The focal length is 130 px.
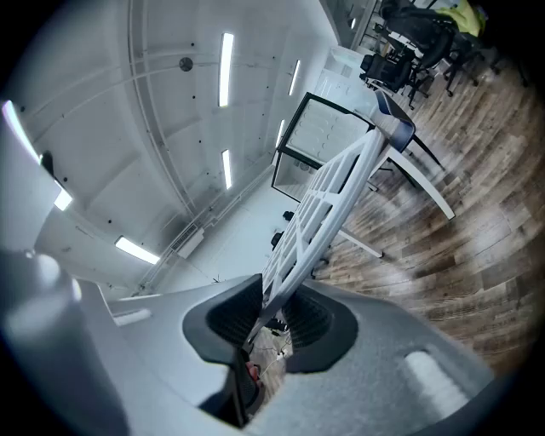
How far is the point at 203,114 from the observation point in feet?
6.859

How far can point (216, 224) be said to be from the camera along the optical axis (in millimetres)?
3897

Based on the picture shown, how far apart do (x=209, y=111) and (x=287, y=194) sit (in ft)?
8.878

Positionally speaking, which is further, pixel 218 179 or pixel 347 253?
pixel 218 179

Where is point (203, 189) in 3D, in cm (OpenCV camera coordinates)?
(-200.2, -70.6, 342.6)

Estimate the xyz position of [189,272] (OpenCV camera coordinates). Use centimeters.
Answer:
(-241.5, 172.0, 318.2)

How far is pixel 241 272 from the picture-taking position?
3.470 metres

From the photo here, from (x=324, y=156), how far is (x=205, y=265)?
395.8 centimetres

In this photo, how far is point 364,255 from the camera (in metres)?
1.240

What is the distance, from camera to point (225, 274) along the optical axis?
337.1 cm

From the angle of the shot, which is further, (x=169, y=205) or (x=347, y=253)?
(x=169, y=205)

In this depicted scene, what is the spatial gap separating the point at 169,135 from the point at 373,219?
359.2cm

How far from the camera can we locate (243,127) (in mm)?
3221

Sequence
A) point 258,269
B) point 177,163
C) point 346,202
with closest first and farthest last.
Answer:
point 346,202 → point 177,163 → point 258,269

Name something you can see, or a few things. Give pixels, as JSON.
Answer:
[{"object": "shelf", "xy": [328, 200]}]

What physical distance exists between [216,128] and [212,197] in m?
2.071

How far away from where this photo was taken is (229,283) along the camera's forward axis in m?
0.081

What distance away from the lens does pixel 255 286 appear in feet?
0.304
